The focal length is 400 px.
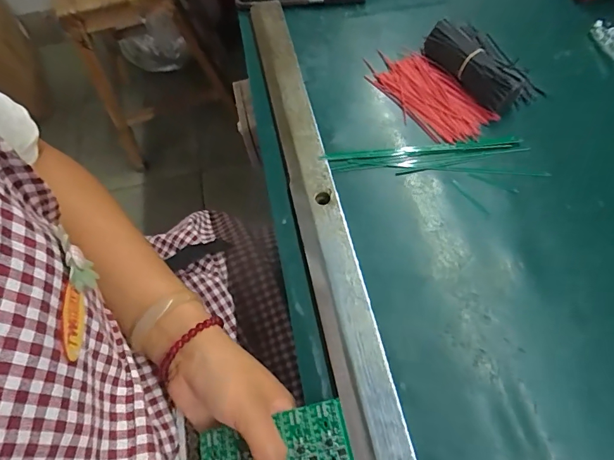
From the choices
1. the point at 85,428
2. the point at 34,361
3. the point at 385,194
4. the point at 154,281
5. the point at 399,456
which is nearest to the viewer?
the point at 34,361

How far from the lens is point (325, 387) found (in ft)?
0.99

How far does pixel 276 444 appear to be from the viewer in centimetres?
26.0

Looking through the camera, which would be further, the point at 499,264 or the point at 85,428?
the point at 499,264

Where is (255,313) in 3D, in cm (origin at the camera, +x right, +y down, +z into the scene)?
(-6.0, 9.7, 46.3)

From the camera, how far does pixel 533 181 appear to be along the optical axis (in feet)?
1.22

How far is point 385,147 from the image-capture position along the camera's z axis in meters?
0.40

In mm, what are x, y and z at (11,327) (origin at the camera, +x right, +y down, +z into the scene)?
(-131, 43, 177)

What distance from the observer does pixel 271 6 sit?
47.4 cm

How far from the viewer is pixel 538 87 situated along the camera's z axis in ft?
1.35

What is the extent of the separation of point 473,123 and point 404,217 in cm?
12.9

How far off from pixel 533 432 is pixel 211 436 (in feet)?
0.75

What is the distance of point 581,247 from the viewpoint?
338 mm

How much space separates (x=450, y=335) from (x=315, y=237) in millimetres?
133

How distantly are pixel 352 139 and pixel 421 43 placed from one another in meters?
0.15

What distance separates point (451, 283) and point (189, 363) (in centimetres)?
21.4

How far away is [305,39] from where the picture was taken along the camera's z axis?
470mm

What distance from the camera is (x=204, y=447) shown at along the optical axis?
28.3cm

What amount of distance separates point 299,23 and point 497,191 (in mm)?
301

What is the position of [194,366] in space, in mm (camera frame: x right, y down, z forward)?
(-79, 96, 281)

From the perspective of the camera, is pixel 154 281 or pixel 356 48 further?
pixel 356 48

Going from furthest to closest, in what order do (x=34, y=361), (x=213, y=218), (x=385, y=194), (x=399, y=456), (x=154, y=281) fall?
1. (x=213, y=218)
2. (x=385, y=194)
3. (x=154, y=281)
4. (x=399, y=456)
5. (x=34, y=361)

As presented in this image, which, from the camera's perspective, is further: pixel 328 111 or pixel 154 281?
pixel 328 111
